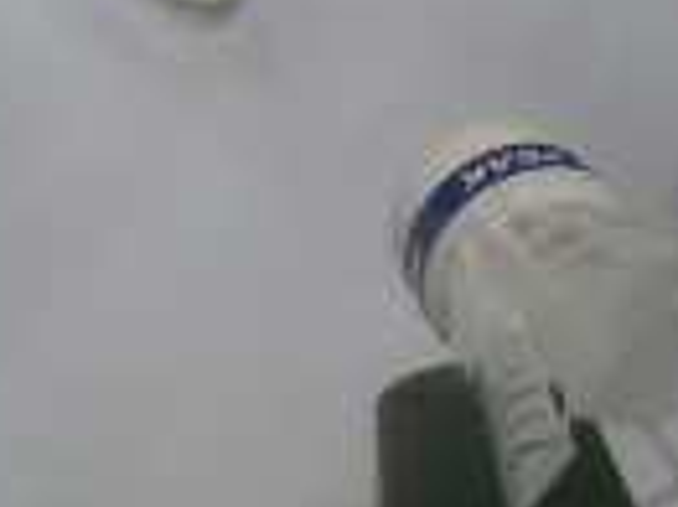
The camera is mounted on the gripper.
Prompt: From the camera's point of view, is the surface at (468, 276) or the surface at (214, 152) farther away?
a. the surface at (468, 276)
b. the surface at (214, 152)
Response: b.

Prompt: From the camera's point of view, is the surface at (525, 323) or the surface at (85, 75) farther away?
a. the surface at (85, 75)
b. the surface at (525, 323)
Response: a.

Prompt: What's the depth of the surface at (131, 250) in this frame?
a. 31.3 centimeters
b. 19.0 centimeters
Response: a.

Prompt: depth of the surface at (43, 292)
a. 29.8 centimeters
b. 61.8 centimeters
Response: a.

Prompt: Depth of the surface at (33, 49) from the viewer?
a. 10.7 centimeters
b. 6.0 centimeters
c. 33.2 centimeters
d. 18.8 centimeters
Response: c.

